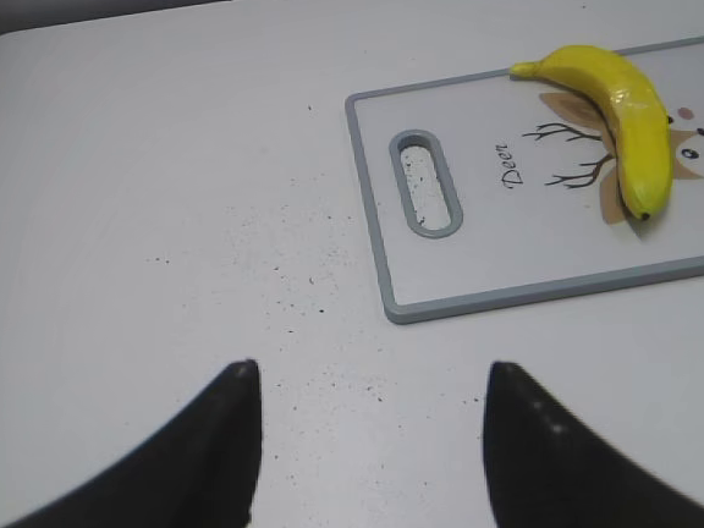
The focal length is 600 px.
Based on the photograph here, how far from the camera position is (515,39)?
543mm

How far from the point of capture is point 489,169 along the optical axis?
1.454 ft

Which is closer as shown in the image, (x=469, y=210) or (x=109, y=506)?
(x=109, y=506)

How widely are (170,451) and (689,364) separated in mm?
344

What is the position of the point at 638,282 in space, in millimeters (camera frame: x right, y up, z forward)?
(181, -12, 382)

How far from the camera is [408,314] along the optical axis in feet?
1.240

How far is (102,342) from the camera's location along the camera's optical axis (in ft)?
1.294

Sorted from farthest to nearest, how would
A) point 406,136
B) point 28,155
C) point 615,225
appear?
point 28,155
point 406,136
point 615,225

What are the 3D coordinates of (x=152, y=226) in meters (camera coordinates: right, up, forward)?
(-0.148, 0.028, 0.449)

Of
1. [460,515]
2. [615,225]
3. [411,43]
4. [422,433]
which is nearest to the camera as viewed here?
[460,515]

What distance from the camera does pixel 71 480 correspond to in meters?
0.344

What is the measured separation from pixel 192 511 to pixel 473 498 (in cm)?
26.9

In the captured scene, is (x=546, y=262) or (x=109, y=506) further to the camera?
(x=546, y=262)

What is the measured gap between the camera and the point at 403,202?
0.434m

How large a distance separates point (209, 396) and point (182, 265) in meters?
0.338

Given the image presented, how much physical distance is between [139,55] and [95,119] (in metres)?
0.093

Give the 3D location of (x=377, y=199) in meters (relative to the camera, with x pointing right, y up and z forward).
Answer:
(0.018, 0.047, 0.438)

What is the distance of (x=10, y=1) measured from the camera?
640 millimetres

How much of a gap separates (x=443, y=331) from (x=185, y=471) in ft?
1.004

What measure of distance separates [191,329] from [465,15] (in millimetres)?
396

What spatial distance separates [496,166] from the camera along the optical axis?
0.444 metres

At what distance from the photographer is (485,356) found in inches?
14.33

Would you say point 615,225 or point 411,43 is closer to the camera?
point 615,225
